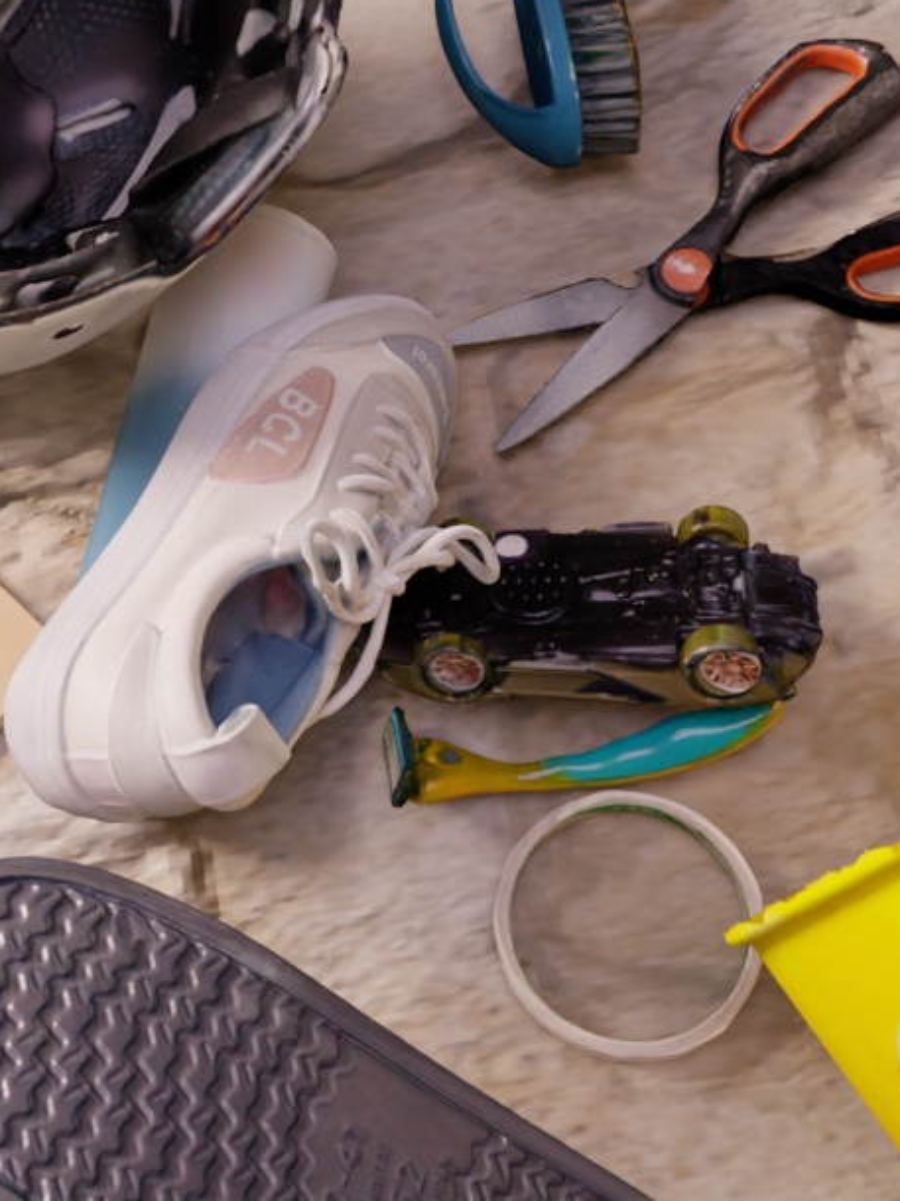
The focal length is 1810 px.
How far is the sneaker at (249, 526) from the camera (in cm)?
57.4
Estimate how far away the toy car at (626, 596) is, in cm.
61.2
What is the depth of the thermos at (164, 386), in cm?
64.5
